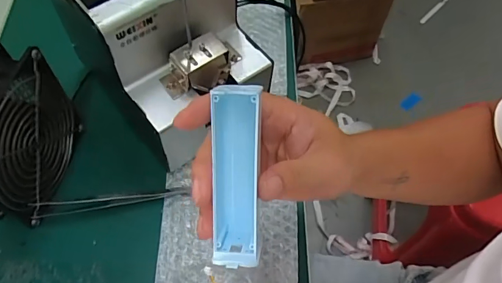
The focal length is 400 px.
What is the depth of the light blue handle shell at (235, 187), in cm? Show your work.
Edges: (235, 85), (235, 268)
Real size ~ 10.3 cm
Size in the image = 268 - 85 = 183 px
Distance from the camera = focal length * real size / size in the image = 400 * 10.3 / 183 = 22.5 cm
